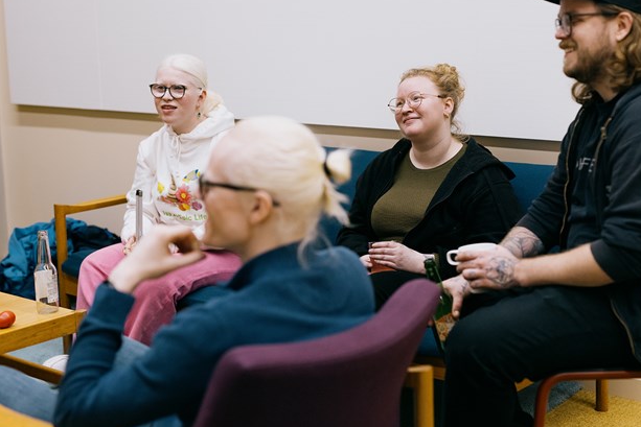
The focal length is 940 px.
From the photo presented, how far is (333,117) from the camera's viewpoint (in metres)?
3.75

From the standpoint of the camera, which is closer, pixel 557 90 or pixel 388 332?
pixel 388 332

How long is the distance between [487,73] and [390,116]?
445mm

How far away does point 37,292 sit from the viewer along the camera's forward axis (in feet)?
9.64

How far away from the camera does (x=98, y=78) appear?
178 inches

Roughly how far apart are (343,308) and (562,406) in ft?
6.21

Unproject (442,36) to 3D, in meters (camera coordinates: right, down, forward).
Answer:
(0.45, -0.65, 3.42)

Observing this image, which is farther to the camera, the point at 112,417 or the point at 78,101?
the point at 78,101

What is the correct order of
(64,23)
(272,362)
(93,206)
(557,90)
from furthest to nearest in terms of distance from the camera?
(64,23) > (93,206) > (557,90) > (272,362)

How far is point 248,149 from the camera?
1.61m

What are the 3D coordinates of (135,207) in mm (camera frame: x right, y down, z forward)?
(-731, -25, 3748)

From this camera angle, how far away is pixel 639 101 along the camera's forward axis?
7.20 ft

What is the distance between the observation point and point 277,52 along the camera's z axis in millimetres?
3880

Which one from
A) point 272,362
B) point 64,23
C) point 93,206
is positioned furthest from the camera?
point 64,23

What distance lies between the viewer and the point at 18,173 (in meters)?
5.10

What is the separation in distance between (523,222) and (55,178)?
9.76ft

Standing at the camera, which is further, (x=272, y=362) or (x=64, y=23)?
(x=64, y=23)

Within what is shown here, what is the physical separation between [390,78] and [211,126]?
0.70m

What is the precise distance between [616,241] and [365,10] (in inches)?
69.6

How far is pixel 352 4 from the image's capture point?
143 inches

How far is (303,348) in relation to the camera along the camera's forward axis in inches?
56.1

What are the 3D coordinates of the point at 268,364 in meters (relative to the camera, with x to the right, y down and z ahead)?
(-0.08, 0.22, 1.37)

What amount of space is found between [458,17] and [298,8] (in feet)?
2.39
